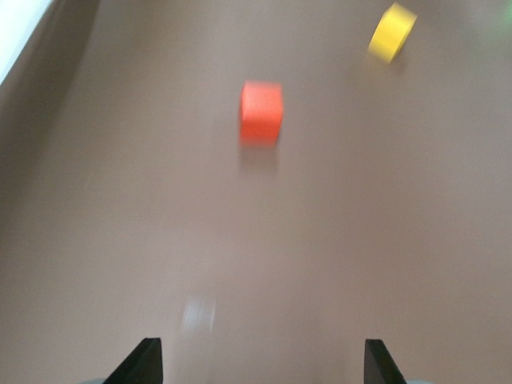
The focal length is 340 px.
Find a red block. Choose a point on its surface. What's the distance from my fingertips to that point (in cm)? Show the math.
Where the fingertips would meet: pixel (264, 346), depth ≈ 16.4 cm
Red block: pixel (260, 99), depth ≈ 42.7 cm
Forward = object depth − fingertip depth = 42.7 − 16.4 = 26.3 cm
Right of the fingertips ≈ -2.1 cm
Down from the fingertips ≈ -20.8 cm
Straight-line distance = √(forward² + right² + down²) = √(26.3² + (-2.1)² + (-20.8)²) = 33.6 cm
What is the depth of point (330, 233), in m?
0.418
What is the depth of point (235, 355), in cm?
33.4
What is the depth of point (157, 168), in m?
0.409
